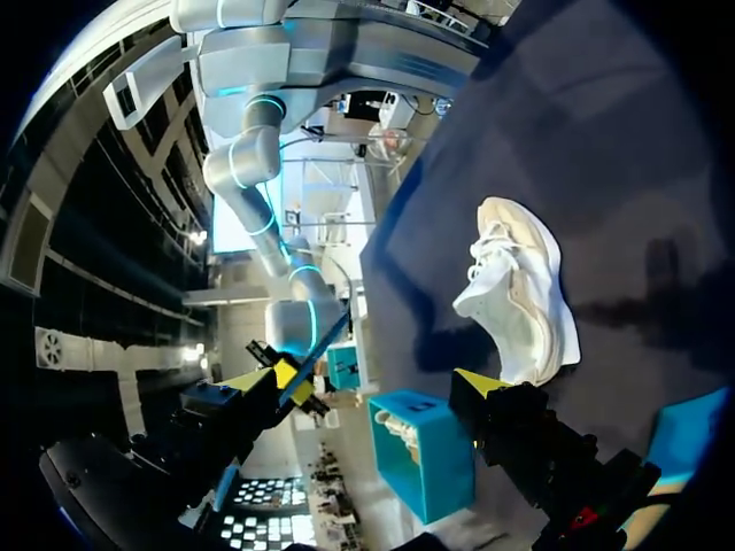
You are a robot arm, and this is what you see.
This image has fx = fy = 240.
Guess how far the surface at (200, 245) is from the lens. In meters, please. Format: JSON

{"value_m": 6.23}

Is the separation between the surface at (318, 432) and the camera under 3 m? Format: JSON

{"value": false}

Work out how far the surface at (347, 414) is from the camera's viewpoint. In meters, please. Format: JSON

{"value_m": 5.36}

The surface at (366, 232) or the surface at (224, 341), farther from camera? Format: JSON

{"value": "surface at (224, 341)"}

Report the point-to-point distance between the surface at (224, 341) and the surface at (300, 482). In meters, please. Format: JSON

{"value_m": 5.39}

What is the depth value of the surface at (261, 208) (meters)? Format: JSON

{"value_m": 0.54}

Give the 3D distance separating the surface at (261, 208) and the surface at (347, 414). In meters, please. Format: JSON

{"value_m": 5.94}

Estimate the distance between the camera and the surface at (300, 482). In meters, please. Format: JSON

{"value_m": 5.86}

